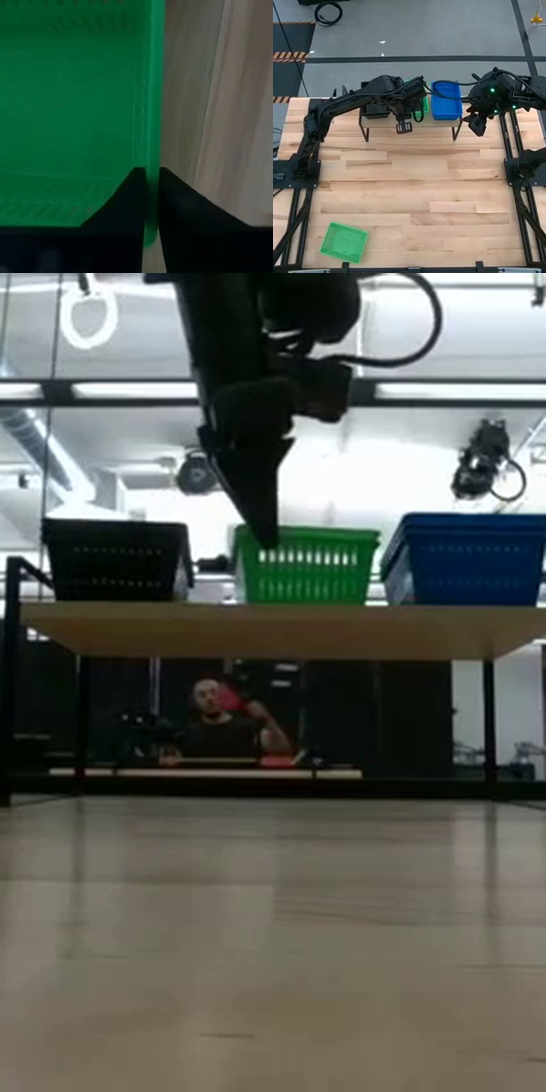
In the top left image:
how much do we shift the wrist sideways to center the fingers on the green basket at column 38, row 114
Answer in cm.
I'd say 9.2cm left.
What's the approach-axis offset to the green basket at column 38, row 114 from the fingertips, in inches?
The green basket at column 38, row 114: 4.5in.
